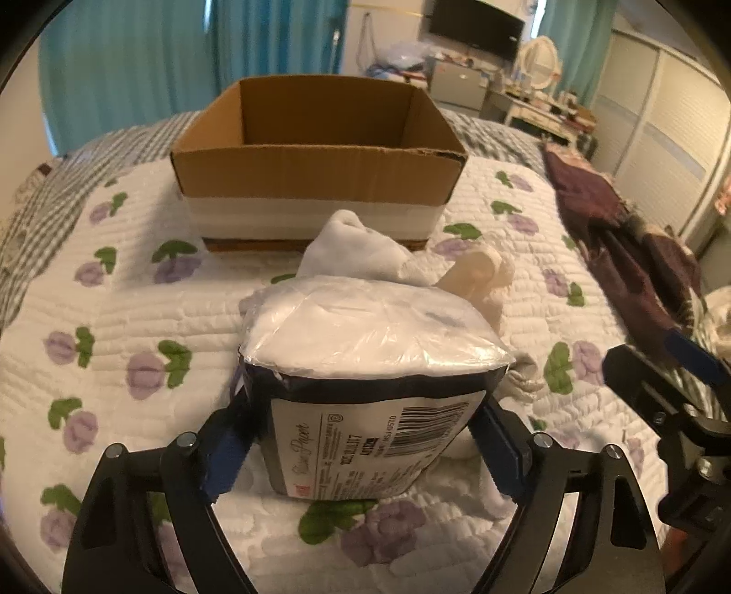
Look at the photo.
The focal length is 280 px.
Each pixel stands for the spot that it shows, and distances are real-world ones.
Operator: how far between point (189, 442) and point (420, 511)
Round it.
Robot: 0.12 m
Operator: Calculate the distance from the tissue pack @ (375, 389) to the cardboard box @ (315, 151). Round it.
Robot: 0.15 m
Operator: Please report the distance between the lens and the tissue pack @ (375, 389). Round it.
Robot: 0.07 m
